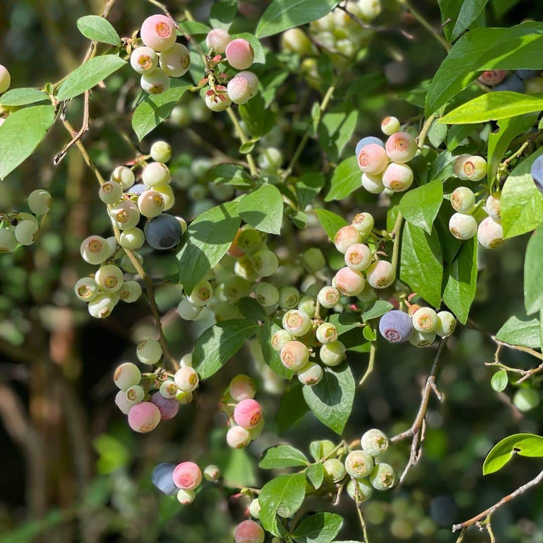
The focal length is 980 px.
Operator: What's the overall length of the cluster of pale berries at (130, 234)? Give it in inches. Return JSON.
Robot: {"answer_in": 2.6}
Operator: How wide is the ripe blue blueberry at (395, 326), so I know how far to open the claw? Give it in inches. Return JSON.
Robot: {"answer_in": 0.5}
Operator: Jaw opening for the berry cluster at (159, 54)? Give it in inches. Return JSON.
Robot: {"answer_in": 0.8}
